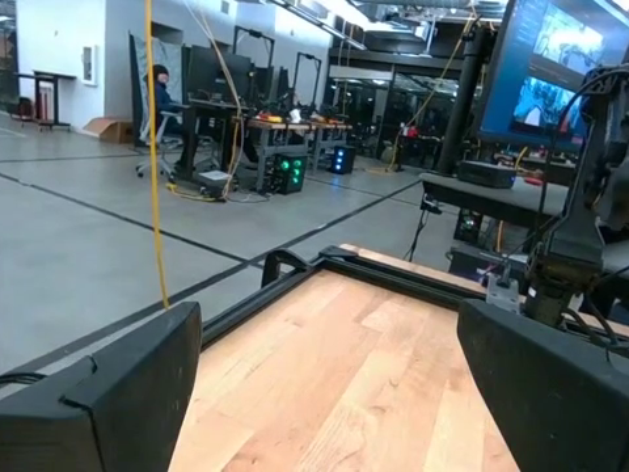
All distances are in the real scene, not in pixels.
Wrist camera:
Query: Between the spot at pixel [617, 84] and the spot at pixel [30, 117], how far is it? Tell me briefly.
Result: Around 7.13 meters.
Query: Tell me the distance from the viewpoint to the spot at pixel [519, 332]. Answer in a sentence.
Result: I'd say 0.09 meters.
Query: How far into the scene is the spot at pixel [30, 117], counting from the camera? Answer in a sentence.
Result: That's 5.88 meters.
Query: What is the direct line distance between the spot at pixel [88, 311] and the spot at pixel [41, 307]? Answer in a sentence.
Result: That's roughly 0.22 meters.
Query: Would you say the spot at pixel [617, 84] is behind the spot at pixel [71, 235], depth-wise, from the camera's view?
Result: No.
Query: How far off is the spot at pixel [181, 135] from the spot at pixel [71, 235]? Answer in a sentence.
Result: It comes to 1.99 meters.
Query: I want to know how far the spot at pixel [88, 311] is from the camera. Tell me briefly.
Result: Close to 1.99 meters.
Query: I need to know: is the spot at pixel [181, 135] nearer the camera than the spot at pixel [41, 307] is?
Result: No.
